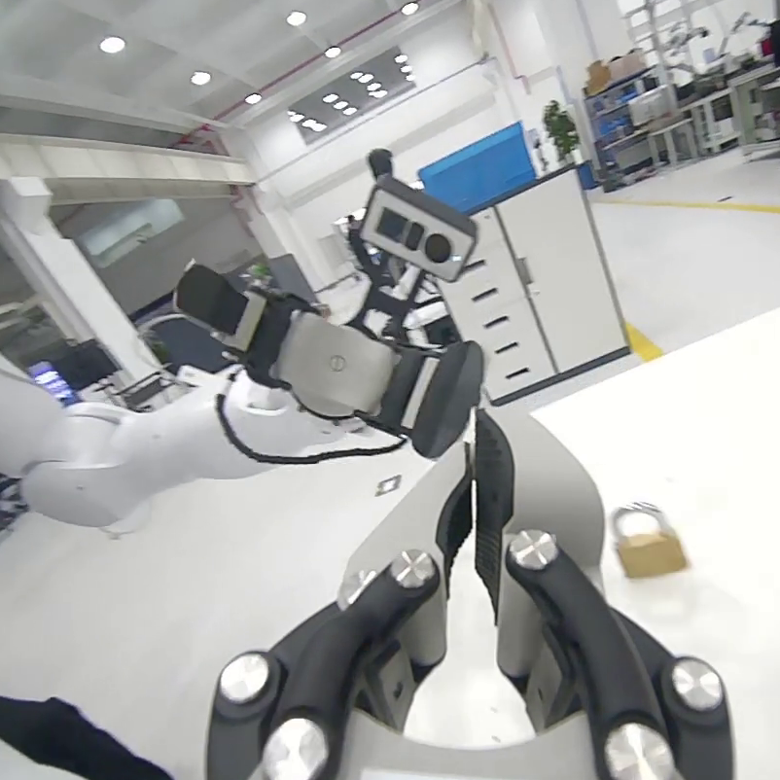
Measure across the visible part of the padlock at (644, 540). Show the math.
Real size ≈ 4.1 cm
Endpoints: (616, 550), (675, 530)
Size in pixels = sqrt((675 - 616)^2 + (550 - 530)^2) = 62 px
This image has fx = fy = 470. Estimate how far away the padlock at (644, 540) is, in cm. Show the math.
Depth = focal length * real size / size in pixels = 470 * 4.1 / 62 = 31.1 cm
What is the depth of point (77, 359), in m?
3.762
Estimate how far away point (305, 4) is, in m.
4.514
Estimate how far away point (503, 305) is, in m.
2.215
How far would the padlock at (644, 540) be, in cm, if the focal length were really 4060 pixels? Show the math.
Depth = focal length * real size / size in pixels = 4060 * 4.1 / 62 = 268.5 cm
